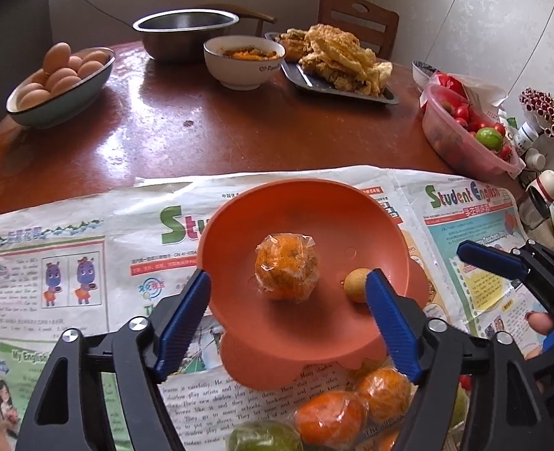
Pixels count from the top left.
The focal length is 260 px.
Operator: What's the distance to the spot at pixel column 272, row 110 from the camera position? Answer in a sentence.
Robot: The spot at pixel column 272, row 110 is at a depth of 11.9 inches.
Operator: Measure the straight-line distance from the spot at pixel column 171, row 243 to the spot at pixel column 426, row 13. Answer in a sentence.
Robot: The 3D distance between the spot at pixel column 171, row 243 and the spot at pixel column 426, row 13 comes to 49.2 inches.
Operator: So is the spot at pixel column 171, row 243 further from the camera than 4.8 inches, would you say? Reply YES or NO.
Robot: YES.
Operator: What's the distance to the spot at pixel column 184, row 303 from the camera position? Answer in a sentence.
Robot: The estimated depth of the spot at pixel column 184, row 303 from the camera is 3.5 inches.
